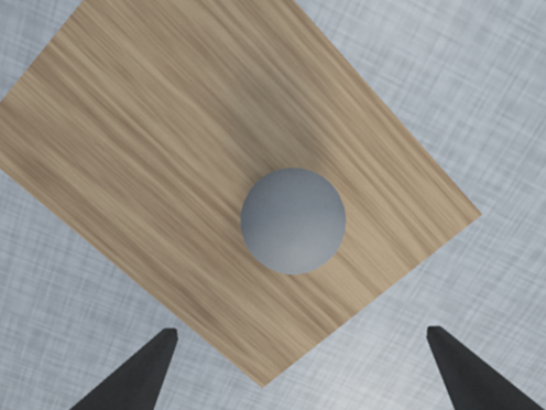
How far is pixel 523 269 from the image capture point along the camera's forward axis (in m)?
0.269

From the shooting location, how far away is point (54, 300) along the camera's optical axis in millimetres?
300

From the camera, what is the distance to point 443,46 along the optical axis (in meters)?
0.218

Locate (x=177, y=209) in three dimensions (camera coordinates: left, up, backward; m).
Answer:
(0.069, -0.003, -0.267)

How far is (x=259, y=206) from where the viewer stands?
0.204 m

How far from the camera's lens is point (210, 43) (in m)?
0.226

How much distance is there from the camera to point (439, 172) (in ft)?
0.808

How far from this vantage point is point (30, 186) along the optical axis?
0.877 ft

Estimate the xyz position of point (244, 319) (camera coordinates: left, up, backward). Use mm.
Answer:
(22, -90, -296)

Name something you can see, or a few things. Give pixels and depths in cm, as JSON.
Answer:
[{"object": "ball", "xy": [293, 220], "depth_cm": 19.6}]

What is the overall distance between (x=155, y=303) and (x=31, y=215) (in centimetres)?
11.3

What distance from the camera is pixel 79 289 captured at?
295mm
